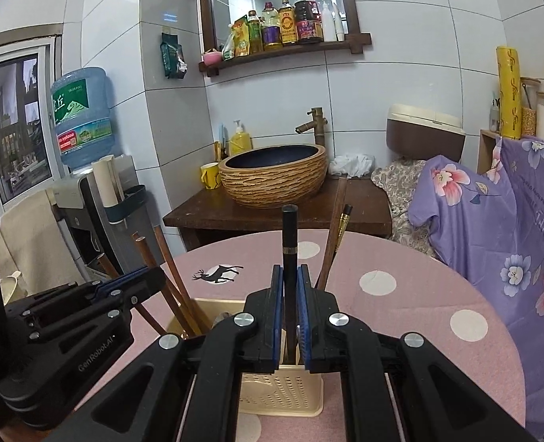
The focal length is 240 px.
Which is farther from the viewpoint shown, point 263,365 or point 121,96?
point 121,96

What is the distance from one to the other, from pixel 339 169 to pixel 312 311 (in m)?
0.94

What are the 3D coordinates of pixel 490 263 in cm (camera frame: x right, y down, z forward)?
(60.8, 13.0, 47.0)

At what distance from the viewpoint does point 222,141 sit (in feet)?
3.65

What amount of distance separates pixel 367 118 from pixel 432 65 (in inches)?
15.46

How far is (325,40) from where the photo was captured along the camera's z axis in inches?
28.58

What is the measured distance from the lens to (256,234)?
0.65 m

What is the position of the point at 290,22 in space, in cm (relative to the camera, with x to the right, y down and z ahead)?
(5.7, -78.0, 72.2)

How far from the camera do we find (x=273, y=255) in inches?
21.96

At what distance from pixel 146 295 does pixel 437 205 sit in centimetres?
60.5

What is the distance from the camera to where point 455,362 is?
0.22m

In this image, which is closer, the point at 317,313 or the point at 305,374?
the point at 317,313

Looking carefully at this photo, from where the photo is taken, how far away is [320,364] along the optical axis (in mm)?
67

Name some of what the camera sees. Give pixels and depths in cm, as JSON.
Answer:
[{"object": "beige perforated holder", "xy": [281, 390], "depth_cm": 18.4}, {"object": "tabletop", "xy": [407, 311], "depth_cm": 33.5}, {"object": "black chopstick", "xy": [290, 247], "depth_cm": 11.9}]

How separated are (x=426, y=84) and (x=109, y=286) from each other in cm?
113.0

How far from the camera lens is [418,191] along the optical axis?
1.827 ft

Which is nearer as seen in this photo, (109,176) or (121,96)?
(109,176)

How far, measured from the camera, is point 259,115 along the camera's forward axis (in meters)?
1.04
